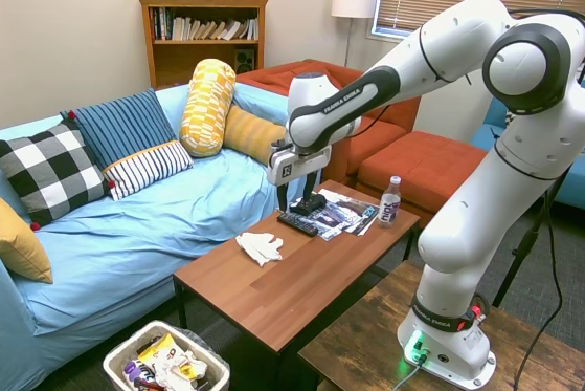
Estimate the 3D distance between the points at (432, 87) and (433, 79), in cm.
2.3
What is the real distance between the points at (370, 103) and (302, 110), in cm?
14.7
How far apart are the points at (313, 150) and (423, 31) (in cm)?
28.9
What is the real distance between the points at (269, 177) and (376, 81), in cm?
36.5
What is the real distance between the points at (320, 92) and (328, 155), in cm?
21.9
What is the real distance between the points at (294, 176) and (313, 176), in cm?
8.7
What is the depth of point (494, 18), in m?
0.623
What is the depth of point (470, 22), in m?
0.630
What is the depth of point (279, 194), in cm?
108.4
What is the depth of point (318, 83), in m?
0.910
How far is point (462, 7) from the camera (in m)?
0.639
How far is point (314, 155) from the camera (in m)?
1.067
